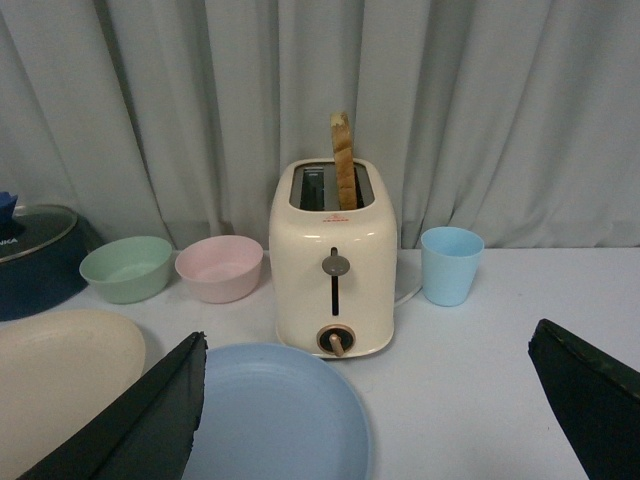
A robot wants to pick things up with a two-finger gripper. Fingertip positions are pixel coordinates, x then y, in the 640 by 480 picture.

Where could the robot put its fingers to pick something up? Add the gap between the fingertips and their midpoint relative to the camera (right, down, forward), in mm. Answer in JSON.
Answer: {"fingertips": [[412, 250], [486, 265]], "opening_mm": 90, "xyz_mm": [161, 16, 500]}

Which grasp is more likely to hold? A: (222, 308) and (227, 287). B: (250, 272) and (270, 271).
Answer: A

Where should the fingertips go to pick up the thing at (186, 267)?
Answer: [[170, 288], [202, 278]]

